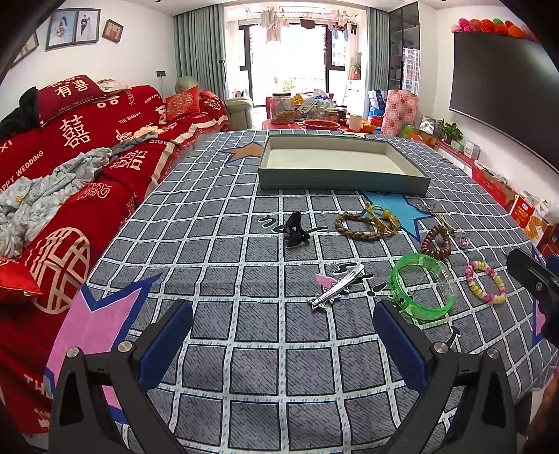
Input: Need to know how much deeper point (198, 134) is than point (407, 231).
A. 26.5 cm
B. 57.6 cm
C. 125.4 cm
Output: C
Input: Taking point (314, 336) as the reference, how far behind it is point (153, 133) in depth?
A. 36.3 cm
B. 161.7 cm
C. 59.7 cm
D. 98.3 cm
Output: D
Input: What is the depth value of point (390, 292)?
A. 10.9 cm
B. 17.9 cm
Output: B
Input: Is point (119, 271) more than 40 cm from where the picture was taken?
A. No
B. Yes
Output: A
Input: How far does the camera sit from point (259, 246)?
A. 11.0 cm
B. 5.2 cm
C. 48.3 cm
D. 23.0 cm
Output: D
